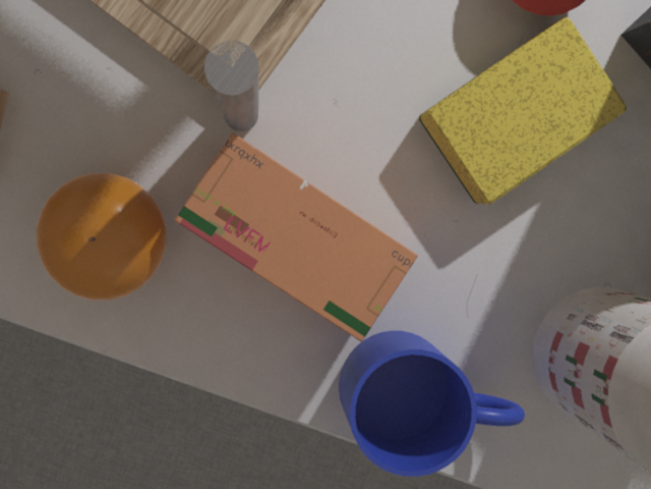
The mug at [413, 404] sits 71 centimeters from the camera.
The spot at [273, 233] sits 63 centimeters from the camera.
The sponge at [523, 112] sits 67 centimeters from the camera.
The box at [296, 237] sits 63 centimeters from the camera.
The spot at [102, 212] sits 63 centimeters from the camera.
The spot at [566, 86] sits 67 centimeters from the camera.
From the lens, the spot at [232, 475] is about 154 centimeters away.
The z-distance from the camera to the spot at [258, 385] is 70 centimeters.
